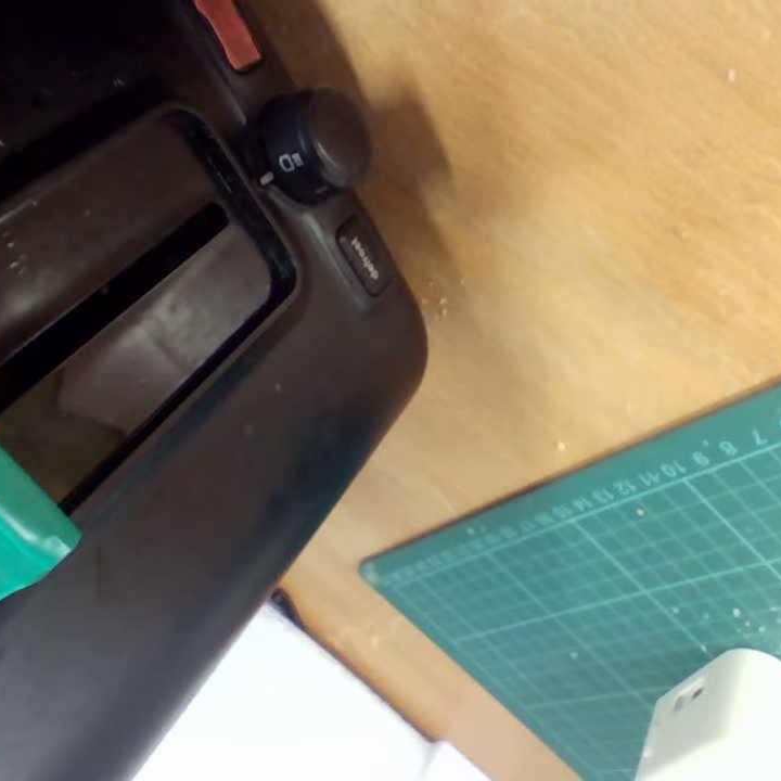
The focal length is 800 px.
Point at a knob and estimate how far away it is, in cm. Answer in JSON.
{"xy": [316, 142], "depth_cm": 27.0}
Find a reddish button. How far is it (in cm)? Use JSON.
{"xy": [244, 50], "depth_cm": 27.4}
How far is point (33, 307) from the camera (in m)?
0.214
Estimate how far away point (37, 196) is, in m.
0.217
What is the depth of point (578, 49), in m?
0.281
